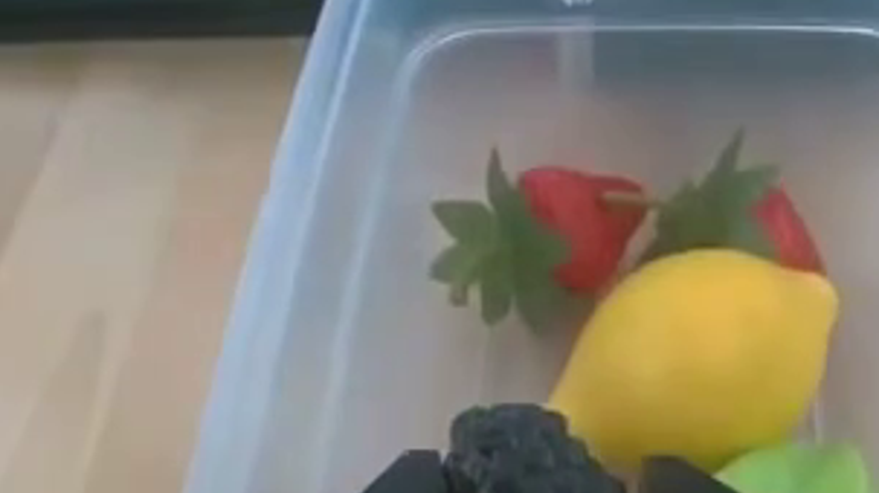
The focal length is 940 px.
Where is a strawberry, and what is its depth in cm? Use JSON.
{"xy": [543, 239], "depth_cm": 21.2}
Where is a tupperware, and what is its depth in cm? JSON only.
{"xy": [593, 24], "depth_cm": 19.7}
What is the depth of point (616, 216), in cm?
21.5
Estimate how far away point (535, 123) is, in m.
0.217
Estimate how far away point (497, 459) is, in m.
0.100
